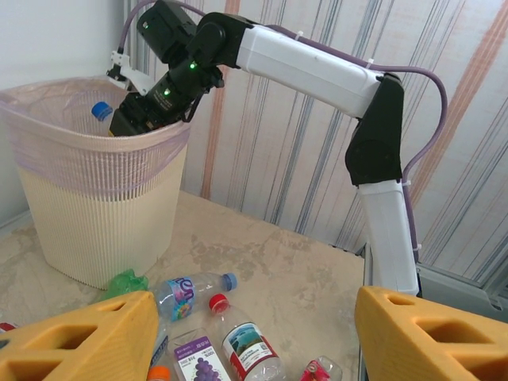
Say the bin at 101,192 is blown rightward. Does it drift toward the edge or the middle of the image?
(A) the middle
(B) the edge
(A)
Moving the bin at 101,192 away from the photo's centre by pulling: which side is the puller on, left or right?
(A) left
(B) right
(A)
